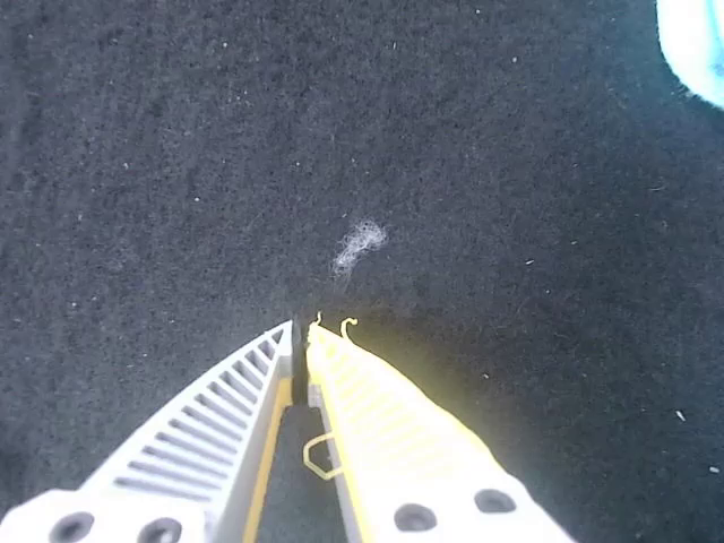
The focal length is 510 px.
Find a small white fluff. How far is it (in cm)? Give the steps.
Pixel: (359, 246)
Edges: (333, 270), (378, 224)
Size in pixels = sqrt((378 - 333)**2 + (270 - 224)**2) = 64 px
Physical size ~ 1.9 cm
Distance = focal length * physical size / size in pixels = 510 * 1.9 / 64 = 15.1 cm
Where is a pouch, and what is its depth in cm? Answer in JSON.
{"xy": [697, 45], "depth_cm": 15.6}
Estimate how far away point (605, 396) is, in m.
0.149
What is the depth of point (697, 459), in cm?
14.6
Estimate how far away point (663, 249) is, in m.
0.154
